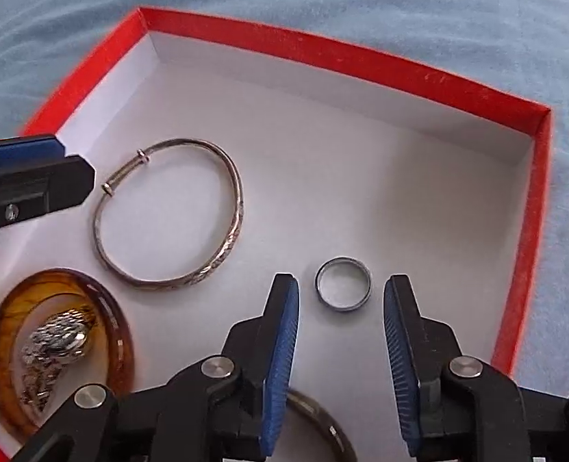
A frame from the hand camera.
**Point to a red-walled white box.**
column 533, row 205

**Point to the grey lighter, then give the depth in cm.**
not in the image

